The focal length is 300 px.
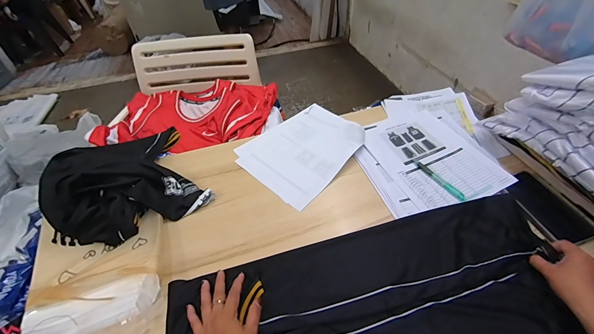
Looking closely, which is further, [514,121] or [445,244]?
[514,121]

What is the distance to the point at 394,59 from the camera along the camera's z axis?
2.220m

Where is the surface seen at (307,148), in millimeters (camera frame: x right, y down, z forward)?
(26, -45, 729)

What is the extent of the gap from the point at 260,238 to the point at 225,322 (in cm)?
17.1

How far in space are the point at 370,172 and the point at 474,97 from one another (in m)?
1.201

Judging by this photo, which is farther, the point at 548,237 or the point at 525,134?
the point at 525,134

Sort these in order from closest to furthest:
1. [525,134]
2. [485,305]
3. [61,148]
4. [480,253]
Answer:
[485,305]
[480,253]
[525,134]
[61,148]

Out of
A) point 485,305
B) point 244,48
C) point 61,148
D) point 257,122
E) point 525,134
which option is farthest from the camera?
point 61,148

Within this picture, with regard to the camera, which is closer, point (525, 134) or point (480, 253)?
point (480, 253)

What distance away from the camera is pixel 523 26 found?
739 millimetres

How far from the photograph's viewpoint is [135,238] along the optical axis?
56.4cm

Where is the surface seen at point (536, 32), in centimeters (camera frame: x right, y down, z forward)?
(57.9, -32.6, 71.6)

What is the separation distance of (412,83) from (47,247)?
2.108 meters

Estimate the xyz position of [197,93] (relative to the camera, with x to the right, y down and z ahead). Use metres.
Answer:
(-0.358, -0.264, 1.062)

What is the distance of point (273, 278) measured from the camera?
1.690 ft

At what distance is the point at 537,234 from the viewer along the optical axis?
0.542 m

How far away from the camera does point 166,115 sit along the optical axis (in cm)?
98.7

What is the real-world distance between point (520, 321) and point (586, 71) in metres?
0.441

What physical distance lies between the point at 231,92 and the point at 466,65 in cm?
124.9

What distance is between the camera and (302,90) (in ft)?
7.676

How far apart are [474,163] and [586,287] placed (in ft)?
0.971

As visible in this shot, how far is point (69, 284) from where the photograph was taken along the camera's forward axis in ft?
1.686

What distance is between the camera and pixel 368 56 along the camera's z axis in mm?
2550
